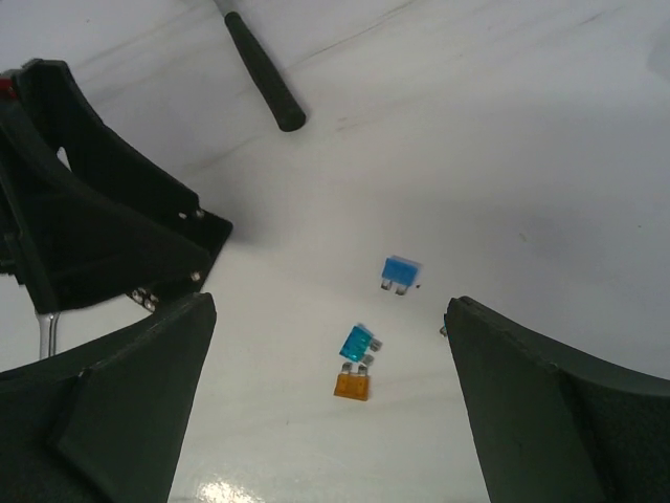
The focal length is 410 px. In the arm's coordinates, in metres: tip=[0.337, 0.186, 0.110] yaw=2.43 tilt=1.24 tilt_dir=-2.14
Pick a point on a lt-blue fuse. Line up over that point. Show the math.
Lt-blue fuse: at (361, 340)
Spot straight below the gripper: (392, 338)
Error right in the picture: about -0.018 m
Error up in the picture: about 0.000 m
Picture right, in the arm's axes = (cos(yaw), sin(yaw)) = (cos(2.43), sin(2.43)) = (-0.757, 0.653)
Picture up, in the arm's axes = (-sin(yaw), cos(yaw)) = (-0.653, -0.757)
Move = error right * picture right + error up * picture up = -0.018 * (-0.757, 0.653) + 0.000 * (-0.653, -0.757) = (0.014, -0.012) m
New position = tip + move = (0.337, 0.186) + (0.014, -0.012) = (0.351, 0.174) m
Distance to move = sqrt(0.014^2 + (-0.012)^2) = 0.018 m
Lined up already (within 0.02 m)? 0.018 < 0.02, so yes
